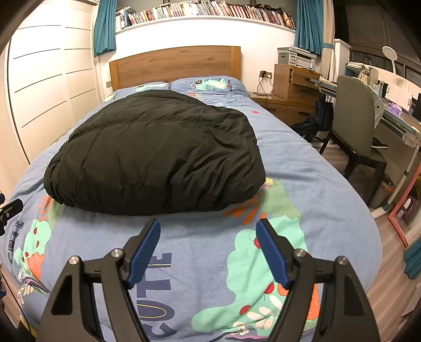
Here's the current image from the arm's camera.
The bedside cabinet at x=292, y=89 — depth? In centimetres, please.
Roughly 138 cm.
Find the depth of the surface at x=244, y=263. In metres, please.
Somewhere near 0.22 m.
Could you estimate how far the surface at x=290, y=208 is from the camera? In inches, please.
11 in, roughly.
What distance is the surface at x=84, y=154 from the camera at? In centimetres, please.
24 cm, roughly.
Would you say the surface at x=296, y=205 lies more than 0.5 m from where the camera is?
No
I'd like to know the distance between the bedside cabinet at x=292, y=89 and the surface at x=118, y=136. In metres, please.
My estimate is 1.78 m.
